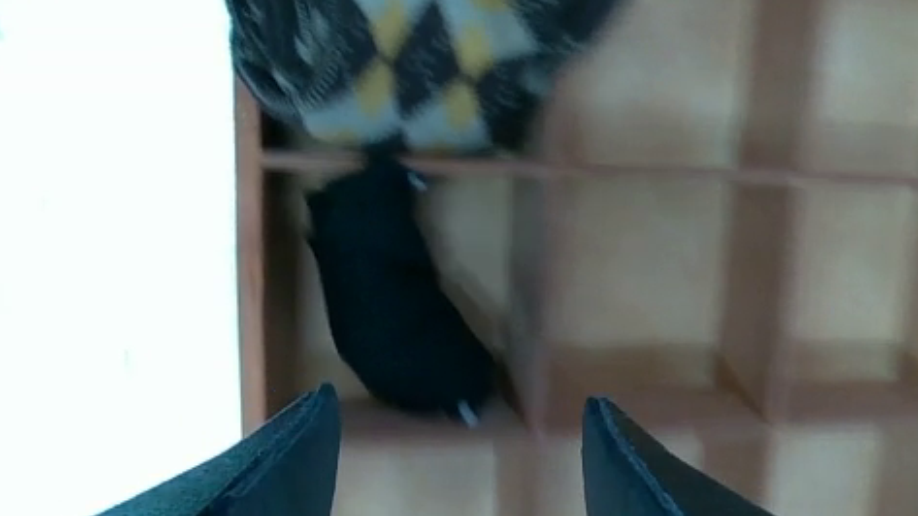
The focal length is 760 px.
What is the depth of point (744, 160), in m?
0.268
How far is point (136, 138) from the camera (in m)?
0.236
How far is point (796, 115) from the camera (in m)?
0.246
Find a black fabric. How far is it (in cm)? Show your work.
Location: (404, 338)
Endpoints: (337, 180), (442, 414)
Apparent size = sqrt((442 - 337)^2 + (414 - 180)^2) = 256 px
Actual size: about 7.9 cm
Depth = focal length * actual size / apparent size = 760 * 7.9 / 256 = 23.5 cm
